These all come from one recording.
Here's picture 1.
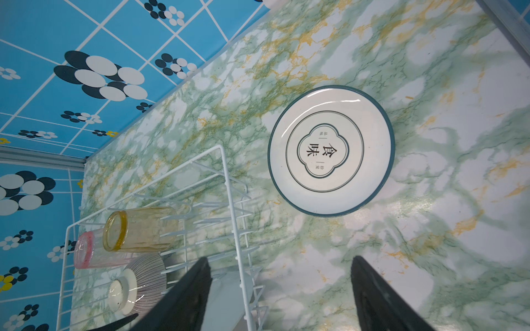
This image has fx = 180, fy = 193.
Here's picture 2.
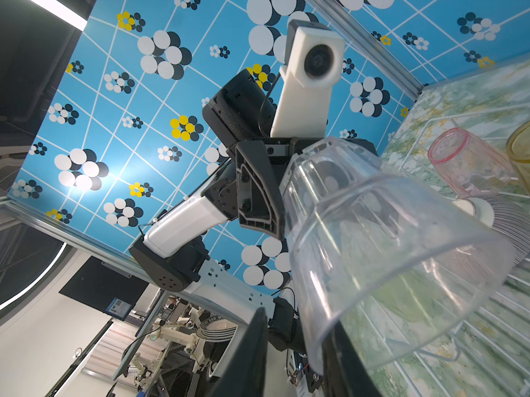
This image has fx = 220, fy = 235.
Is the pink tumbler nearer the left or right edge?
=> right
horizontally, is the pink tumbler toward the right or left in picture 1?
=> left
